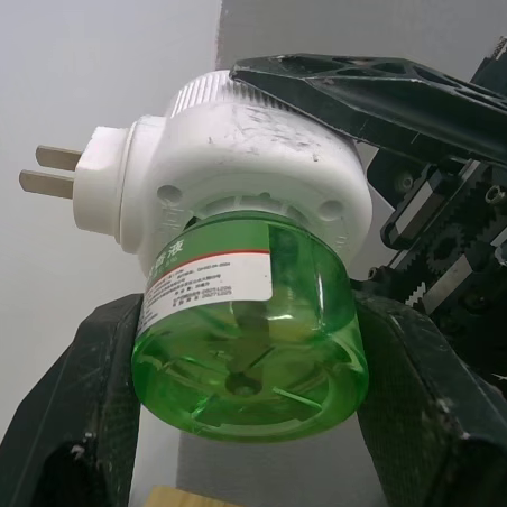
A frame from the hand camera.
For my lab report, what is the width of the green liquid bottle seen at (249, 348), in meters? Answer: 0.037
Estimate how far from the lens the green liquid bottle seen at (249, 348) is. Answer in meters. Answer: 0.072
